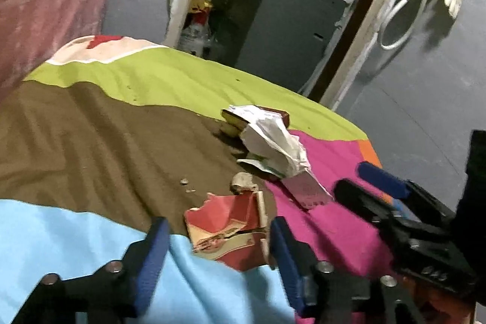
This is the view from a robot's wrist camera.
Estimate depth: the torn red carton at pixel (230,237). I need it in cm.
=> The camera is 12.9 cm from the torn red carton at pixel (230,237).
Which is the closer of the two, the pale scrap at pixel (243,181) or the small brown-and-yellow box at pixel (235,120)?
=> The pale scrap is the nearer one.
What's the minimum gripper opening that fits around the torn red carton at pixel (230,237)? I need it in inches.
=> Just about 1.7 in.
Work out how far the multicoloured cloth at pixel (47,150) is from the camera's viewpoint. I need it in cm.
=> About 13.4 cm.
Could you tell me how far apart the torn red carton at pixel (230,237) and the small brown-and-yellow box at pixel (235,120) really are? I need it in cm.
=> I get 11.0 cm.
